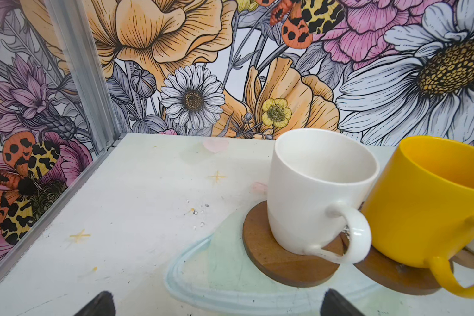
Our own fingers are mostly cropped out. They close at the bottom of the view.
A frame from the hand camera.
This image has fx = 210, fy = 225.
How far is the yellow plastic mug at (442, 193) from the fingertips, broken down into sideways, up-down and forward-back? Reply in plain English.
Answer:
About 17.0 centimetres to the right, 1.0 centimetres up and 7.6 centimetres forward.
